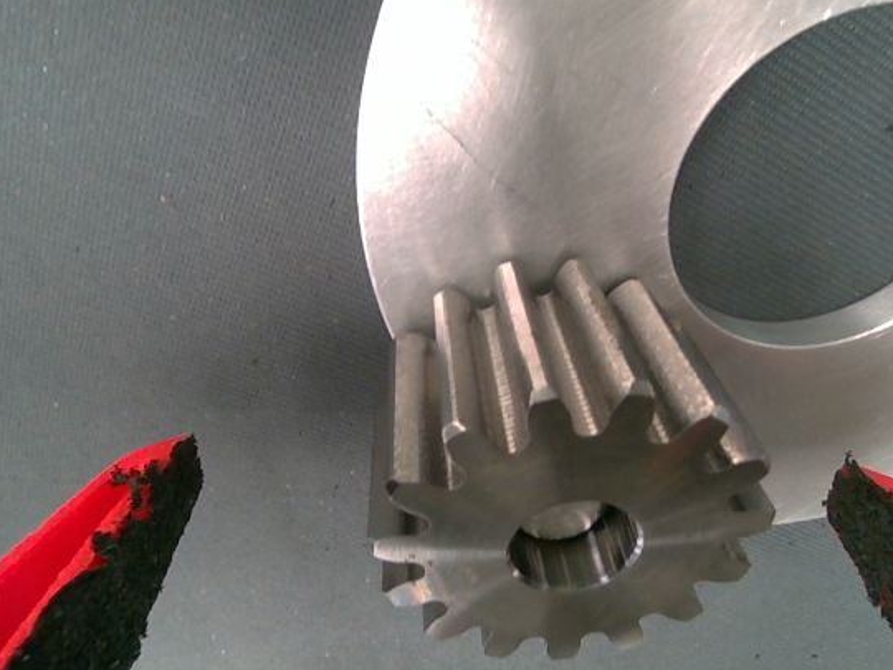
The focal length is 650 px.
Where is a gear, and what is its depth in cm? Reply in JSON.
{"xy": [568, 473], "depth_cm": 7.3}
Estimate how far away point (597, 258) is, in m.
0.095
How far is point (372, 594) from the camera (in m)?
0.147
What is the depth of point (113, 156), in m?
0.091
